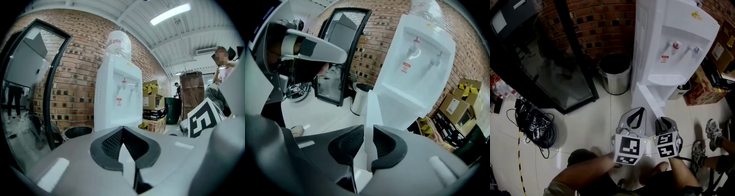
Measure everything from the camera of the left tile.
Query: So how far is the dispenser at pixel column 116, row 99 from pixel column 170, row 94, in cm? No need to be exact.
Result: Approximately 464 centimetres
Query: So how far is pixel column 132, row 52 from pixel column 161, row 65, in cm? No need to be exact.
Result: Approximately 273 centimetres
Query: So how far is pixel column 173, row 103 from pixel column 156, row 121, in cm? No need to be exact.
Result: Approximately 87 centimetres
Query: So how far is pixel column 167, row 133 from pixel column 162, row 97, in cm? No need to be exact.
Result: Approximately 70 centimetres
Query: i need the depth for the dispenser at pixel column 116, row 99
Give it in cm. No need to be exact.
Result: Approximately 32 centimetres
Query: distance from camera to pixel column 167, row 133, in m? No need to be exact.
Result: Approximately 0.84 metres
